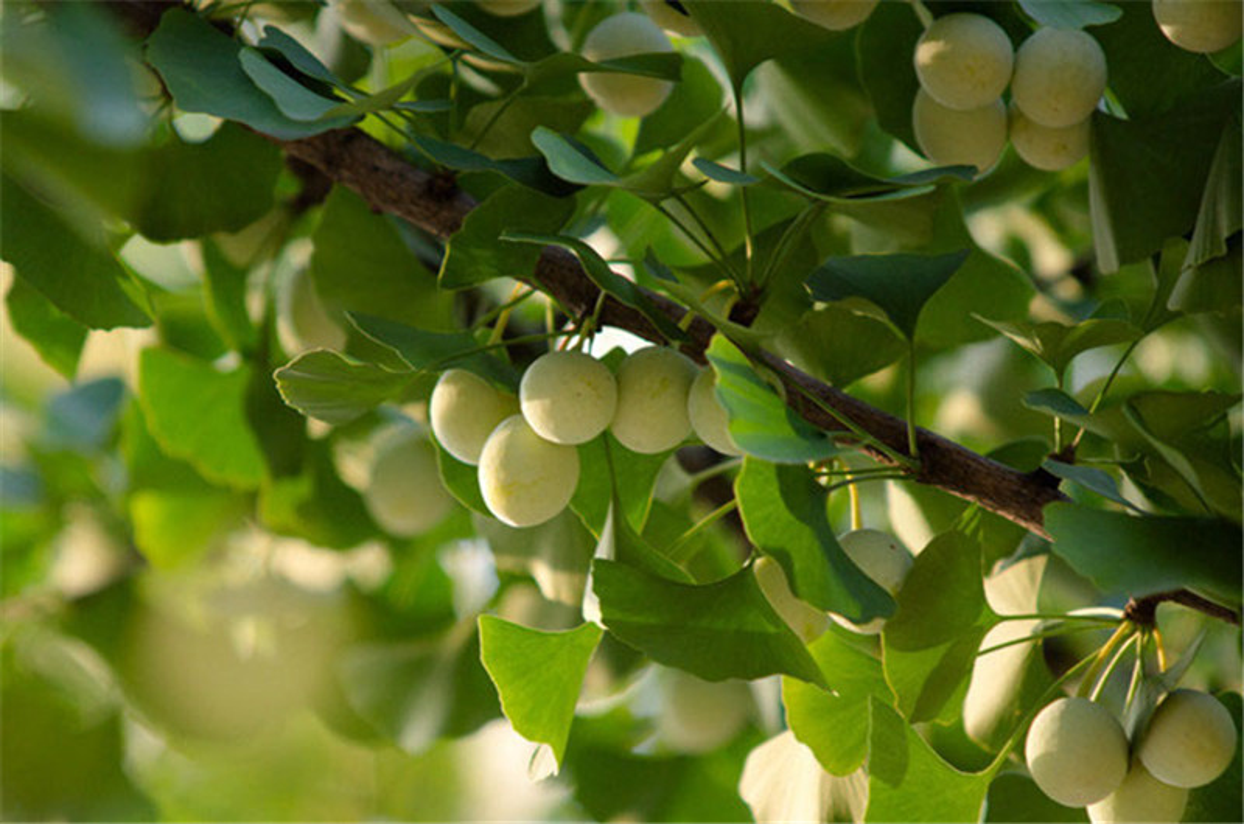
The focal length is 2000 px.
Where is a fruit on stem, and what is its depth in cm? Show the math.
Position in the image: (1076, 751)
Edges: (1058, 700), (1095, 801)
Apparent span = sqrt((1095 - 1058)^2 + (801 - 700)^2) = 108 px
Physical span ≈ 2.6 cm
Distance = focal length * physical span / apparent span = 2000 * 2.6 / 108 = 48.1 cm
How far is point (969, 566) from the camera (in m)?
0.49
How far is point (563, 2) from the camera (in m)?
0.65
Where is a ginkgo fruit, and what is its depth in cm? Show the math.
Position in the image: (526, 474)
Edges: (498, 426), (551, 518)
Apparent span = sqrt((551 - 498)^2 + (518 - 426)^2) = 106 px
Physical span ≈ 2.5 cm
Distance = focal length * physical span / apparent span = 2000 * 2.5 / 106 = 47.2 cm
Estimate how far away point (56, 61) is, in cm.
26.5
